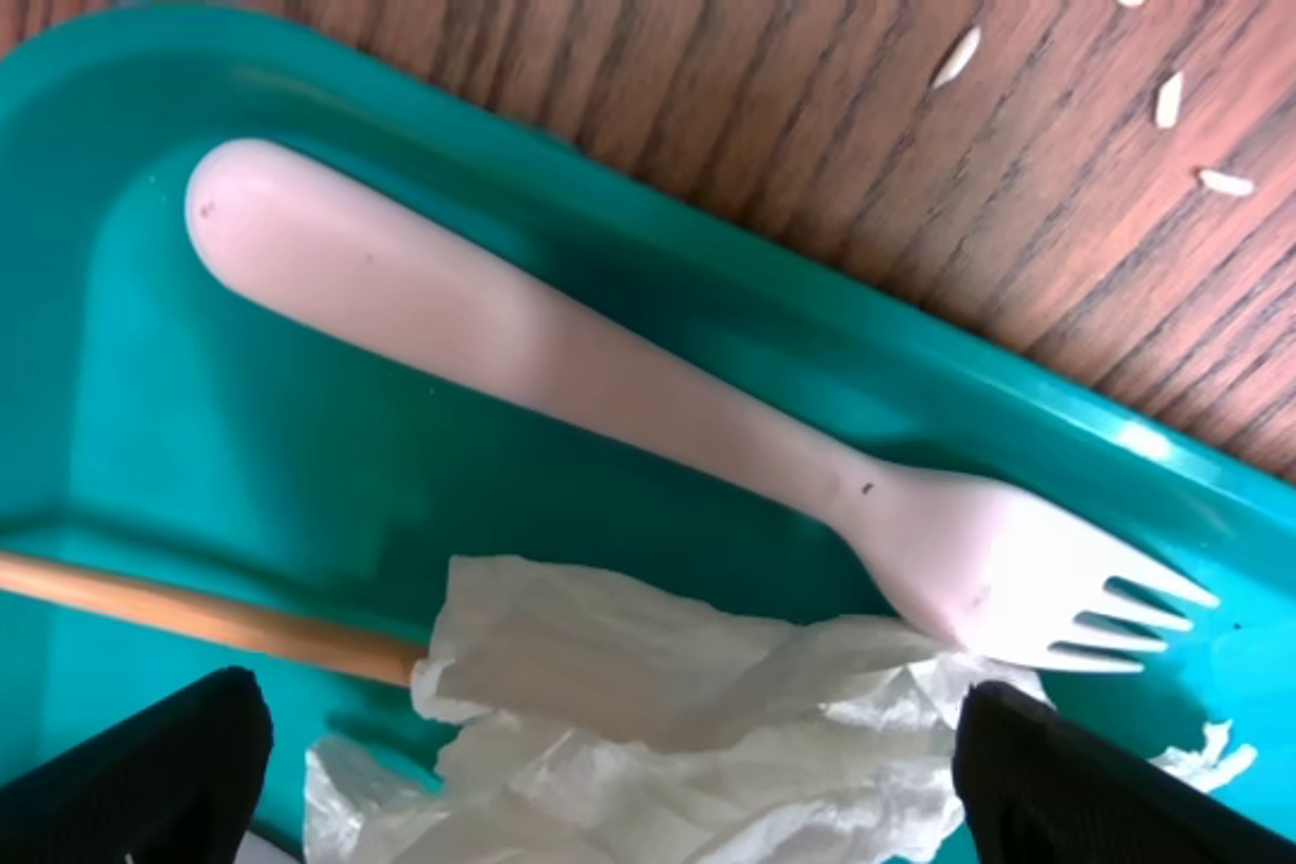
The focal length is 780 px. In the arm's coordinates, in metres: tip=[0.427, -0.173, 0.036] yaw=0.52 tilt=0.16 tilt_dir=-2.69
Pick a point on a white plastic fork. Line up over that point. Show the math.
White plastic fork: pixel (992, 567)
Where the gripper would land: (636, 585)
Error right in the picture ≈ 0.049 m
Error up in the picture ≈ 0.010 m
Picture right, in the arm's axes = (cos(yaw), sin(yaw)) = (cos(0.52), sin(0.52)) = (0.868, 0.497)
Picture up, in the arm's axes = (-sin(yaw), cos(yaw)) = (-0.497, 0.868)
Move = error right · picture right + error up · picture up = 0.049 · (0.868, 0.497) + 0.010 · (-0.497, 0.868) = (0.038, 0.033) m
Target = tip + move = (0.427, -0.173) + (0.038, 0.033) = (0.465, -0.140) m
Distance to move = √(0.038² + 0.033²) = 0.050 m
Lined up already (within 0.02 m)? 0.050 ≥ 0.02, so no
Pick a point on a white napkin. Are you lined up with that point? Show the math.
White napkin: pixel (699, 735)
Where the gripper would land: (636, 585)
Error right in the picture ≈ 0.011 m
Error up in the picture ≈ -0.012 m
Picture right, in the arm's axes = (cos(yaw), sin(yaw)) = (cos(0.52), sin(0.52)) = (0.868, 0.497)
Picture up, in the arm's axes = (-sin(yaw), cos(yaw)) = (-0.497, 0.868)
Move = error right · picture right + error up · picture up = 0.011 · (0.868, 0.497) + (-0.012) · (-0.497, 0.868) = (0.016, -0.005) m
Target = tip + move = (0.427, -0.173) + (0.016, -0.005) = (0.443, -0.178) m
Distance to move = √(0.016² + (-0.005)²) = 0.017 m
Lined up (within 0.02 m)? 0.017 < 0.02, so yes
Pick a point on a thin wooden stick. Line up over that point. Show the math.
Thin wooden stick: pixel (368, 656)
Where the gripper would land: (636, 585)
Error right in the picture ≈ -0.043 m
Error up in the picture ≈ -0.015 m
Picture right, in the arm's axes = (cos(yaw), sin(yaw)) = (cos(0.52), sin(0.52)) = (0.868, 0.497)
Picture up, in the arm's axes = (-sin(yaw), cos(yaw)) = (-0.497, 0.868)
Move = error right · picture right + error up · picture up = -0.043 · (0.868, 0.497) + (-0.015) · (-0.497, 0.868) = (-0.030, -0.034) m
Target = tip + move = (0.427, -0.173) + (-0.030, -0.034) = (0.397, -0.207) m
Distance to move = √((-0.030)² + (-0.034)²) = 0.045 m
Lined up already (within 0.02 m)? 0.045 ≥ 0.02, so no
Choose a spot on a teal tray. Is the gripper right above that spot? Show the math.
Teal tray: pixel (166, 440)
Where the gripper would land: (636, 585)
Error right in the picture ≈ -0.082 m
Error up in the picture ≈ 0.014 m
Picture right, in the arm's axes = (cos(yaw), sin(yaw)) = (cos(0.52), sin(0.52)) = (0.868, 0.497)
Picture up, in the arm's axes = (-sin(yaw), cos(yaw)) = (-0.497, 0.868)
Move = error right · picture right + error up · picture up = -0.082 · (0.868, 0.497) + 0.014 · (-0.497, 0.868) = (-0.078, -0.029) m
Target = tip + move = (0.427, -0.173) + (-0.078, -0.029) = (0.349, -0.202) m
Distance to move = √((-0.078)² + (-0.029)²) = 0.083 m
Lined up (within 0.02 m)? 0.083 ≥ 0.02, so no
